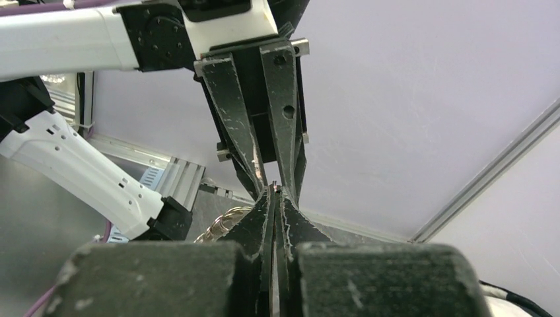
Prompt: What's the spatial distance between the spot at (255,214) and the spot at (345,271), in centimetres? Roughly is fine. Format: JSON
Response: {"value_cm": 7}

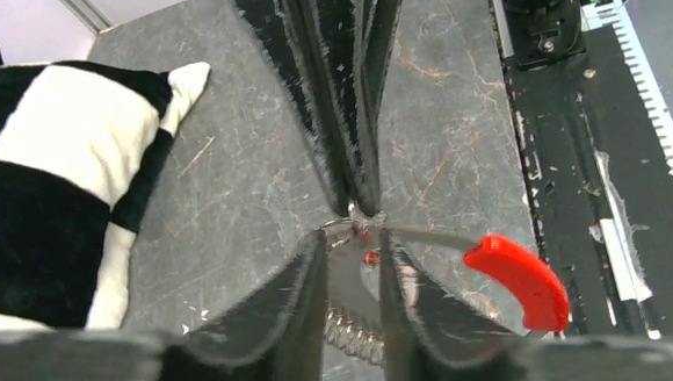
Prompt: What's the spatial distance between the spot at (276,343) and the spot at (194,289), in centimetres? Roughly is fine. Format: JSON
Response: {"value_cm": 50}

